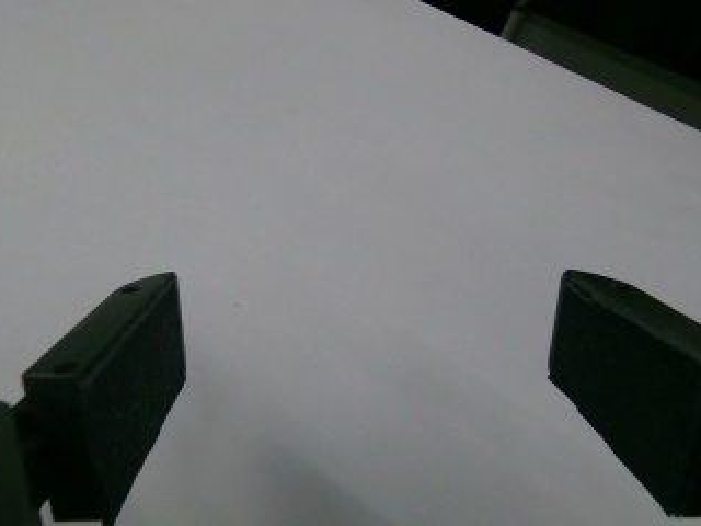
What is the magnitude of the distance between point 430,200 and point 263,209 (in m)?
0.083

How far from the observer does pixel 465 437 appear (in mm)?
154

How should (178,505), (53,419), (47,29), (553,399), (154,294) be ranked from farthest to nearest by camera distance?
(47,29)
(553,399)
(178,505)
(154,294)
(53,419)

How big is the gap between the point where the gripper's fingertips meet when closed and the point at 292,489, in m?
0.061

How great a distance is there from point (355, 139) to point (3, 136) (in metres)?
0.160

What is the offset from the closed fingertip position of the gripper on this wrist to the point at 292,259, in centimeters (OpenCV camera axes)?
(-2.6, -0.8, 7.2)

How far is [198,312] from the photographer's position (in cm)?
15.8

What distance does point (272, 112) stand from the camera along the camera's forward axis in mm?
248

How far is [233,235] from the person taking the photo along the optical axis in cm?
18.4

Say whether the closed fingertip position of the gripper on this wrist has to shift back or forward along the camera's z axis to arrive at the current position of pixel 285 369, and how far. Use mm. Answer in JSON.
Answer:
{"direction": "forward", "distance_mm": 40}

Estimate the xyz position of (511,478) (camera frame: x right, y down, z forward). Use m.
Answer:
(0.050, 0.067, 0.149)

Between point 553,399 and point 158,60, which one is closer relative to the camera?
point 553,399

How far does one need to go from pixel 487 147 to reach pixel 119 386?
256 millimetres

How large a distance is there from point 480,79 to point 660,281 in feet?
0.610

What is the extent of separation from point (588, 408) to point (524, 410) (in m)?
0.085

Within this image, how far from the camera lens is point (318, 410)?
0.146 m

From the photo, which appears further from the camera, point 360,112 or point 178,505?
point 360,112

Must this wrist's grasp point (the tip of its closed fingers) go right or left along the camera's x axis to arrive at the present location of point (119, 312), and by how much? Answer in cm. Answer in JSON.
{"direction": "left", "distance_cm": 4.1}

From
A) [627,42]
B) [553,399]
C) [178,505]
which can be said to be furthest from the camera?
[627,42]

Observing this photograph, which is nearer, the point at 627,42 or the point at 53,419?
the point at 53,419

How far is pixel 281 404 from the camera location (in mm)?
144

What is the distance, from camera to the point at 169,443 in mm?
127

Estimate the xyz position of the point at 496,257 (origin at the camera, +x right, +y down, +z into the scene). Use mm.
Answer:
(65, -2, 219)

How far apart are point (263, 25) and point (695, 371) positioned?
32.6 centimetres

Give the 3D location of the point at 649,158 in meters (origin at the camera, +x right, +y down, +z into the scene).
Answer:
(0.201, -0.070, 0.330)

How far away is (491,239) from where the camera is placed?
0.741 feet

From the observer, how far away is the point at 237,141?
0.737ft
